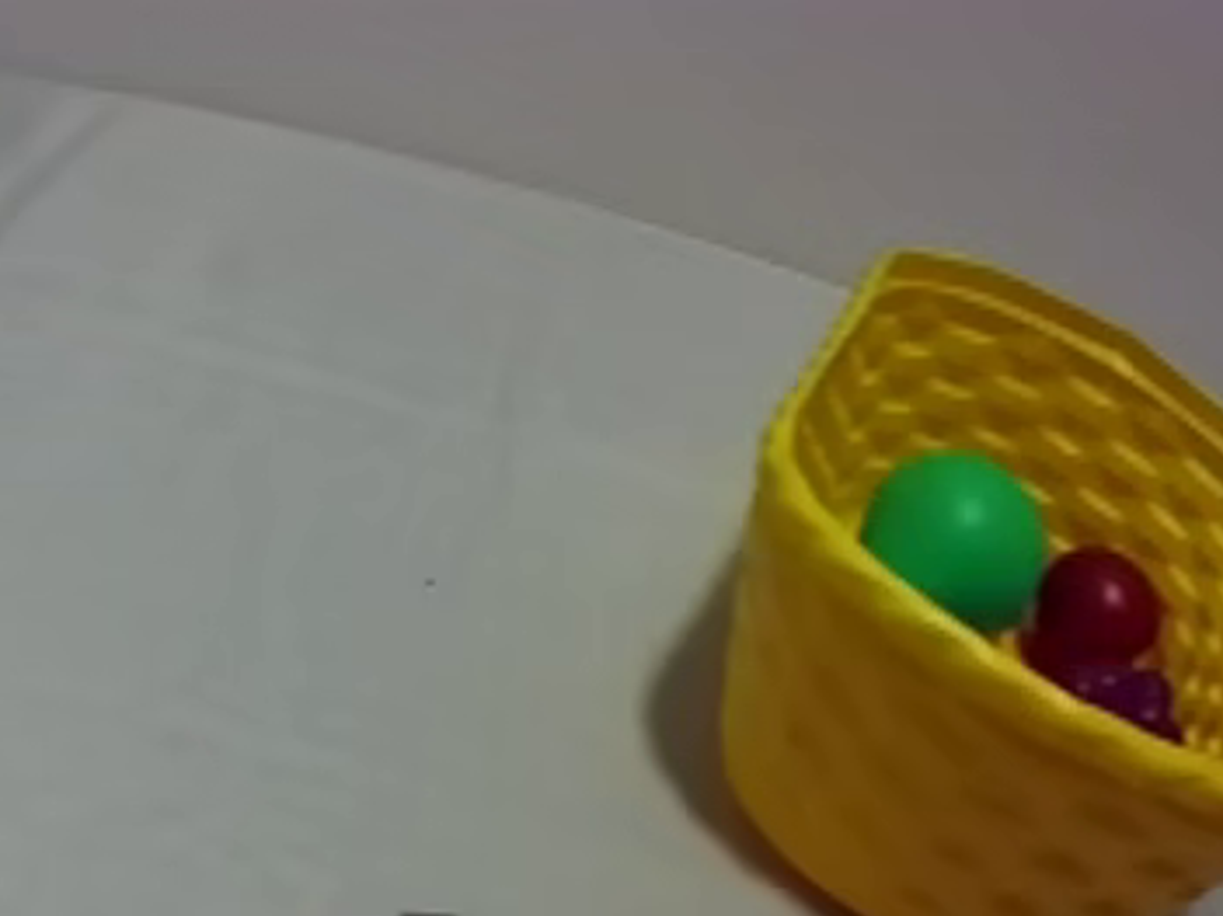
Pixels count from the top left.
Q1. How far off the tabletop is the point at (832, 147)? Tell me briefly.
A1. It's 63 mm up.

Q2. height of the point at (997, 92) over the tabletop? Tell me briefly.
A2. It's 117 mm up.

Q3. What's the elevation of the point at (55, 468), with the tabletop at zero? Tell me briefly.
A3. Its height is 0 mm.

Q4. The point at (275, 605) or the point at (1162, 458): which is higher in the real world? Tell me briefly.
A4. The point at (1162, 458) is higher.

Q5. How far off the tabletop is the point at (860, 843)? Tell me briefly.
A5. Its height is 29 mm.

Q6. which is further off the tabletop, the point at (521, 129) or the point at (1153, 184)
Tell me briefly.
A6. It's the point at (1153, 184).

